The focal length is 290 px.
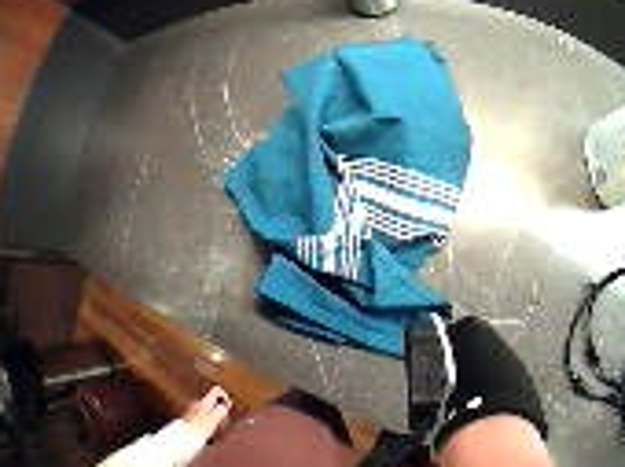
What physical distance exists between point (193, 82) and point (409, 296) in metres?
0.504

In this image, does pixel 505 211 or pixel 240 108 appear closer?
pixel 505 211

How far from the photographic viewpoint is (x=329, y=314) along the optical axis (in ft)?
0.983

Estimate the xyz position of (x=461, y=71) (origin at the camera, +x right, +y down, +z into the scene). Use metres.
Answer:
(0.194, -0.214, 0.329)

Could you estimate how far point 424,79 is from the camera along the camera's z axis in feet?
0.955

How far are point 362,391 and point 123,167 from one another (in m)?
0.580

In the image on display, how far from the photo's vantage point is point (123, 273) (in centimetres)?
44.7

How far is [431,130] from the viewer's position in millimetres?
286

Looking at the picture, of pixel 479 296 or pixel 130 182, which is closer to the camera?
pixel 479 296

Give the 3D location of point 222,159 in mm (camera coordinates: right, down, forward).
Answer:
(-132, -114, 415)

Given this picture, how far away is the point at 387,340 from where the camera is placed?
28.0 centimetres

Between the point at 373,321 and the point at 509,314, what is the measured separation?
0.148m

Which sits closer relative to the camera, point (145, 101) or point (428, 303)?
point (428, 303)

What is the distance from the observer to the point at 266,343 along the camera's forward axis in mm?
337

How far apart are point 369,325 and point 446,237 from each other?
0.126 m

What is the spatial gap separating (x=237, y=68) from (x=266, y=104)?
0.112 metres

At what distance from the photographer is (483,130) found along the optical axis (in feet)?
1.014

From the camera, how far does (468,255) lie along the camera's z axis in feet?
0.949

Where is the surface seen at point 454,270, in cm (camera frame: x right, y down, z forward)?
(15.2, 3.5, 29.1)

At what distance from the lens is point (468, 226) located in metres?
0.295
